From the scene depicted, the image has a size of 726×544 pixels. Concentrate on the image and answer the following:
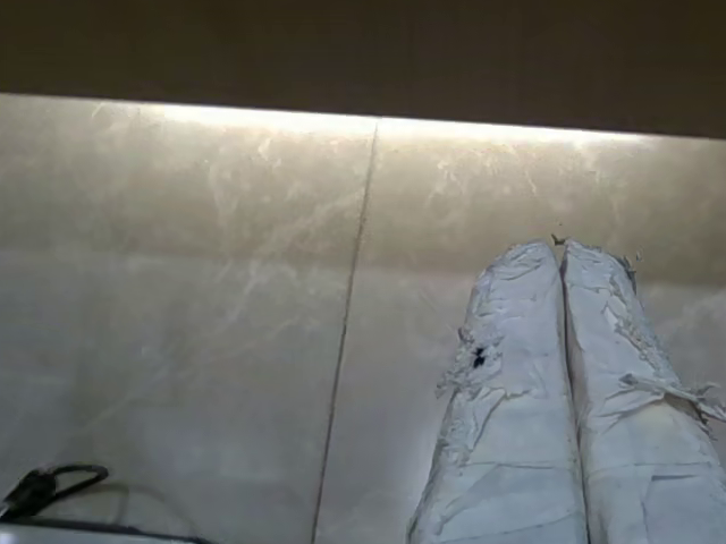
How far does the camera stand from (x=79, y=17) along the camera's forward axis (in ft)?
2.14

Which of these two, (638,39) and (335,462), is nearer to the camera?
(638,39)

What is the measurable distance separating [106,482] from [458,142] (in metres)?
0.56

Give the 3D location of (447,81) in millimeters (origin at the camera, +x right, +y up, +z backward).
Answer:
(76, 169, -651)

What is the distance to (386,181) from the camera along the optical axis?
3.028 feet

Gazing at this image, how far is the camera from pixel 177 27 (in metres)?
0.64

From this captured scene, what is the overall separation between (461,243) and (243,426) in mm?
324

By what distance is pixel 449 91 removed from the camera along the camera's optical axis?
664 mm

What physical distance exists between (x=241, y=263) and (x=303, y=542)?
332 millimetres

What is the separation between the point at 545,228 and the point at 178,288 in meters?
0.44

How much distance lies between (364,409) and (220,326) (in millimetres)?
196

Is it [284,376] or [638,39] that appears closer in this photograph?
[638,39]

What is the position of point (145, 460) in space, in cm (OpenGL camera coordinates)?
(-23.0, -20.6, -83.2)

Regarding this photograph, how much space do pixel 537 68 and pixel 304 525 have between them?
0.52 metres

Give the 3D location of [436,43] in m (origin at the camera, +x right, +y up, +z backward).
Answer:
(0.062, 0.188, -0.609)

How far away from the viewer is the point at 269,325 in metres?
0.87

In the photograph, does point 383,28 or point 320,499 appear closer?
point 383,28

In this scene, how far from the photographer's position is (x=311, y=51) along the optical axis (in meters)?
0.64

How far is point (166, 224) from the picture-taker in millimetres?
943

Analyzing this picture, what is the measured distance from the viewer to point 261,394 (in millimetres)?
840

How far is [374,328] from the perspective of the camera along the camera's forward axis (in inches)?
33.42
